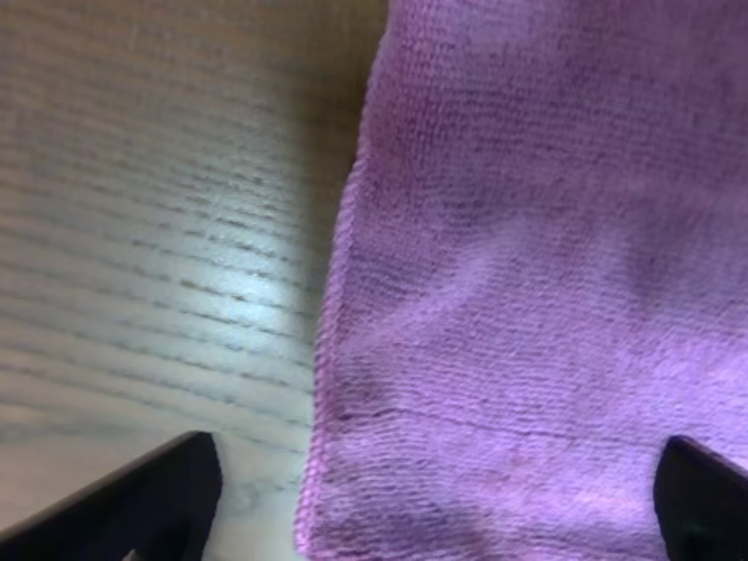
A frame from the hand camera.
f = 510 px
1. Looking at the image, how far left or right of the fingertips is the purple cloth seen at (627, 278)? Roughly is fine. Answer in a sentence.
The left-right offset of the purple cloth with respect to the end effector is 5 cm right.
2. How far ahead, along the approach direction, is the purple cloth from the gripper fingers? Roughly is fine. Answer in a sentence.
The approach depth from the fingertips to the purple cloth is about 4 cm.
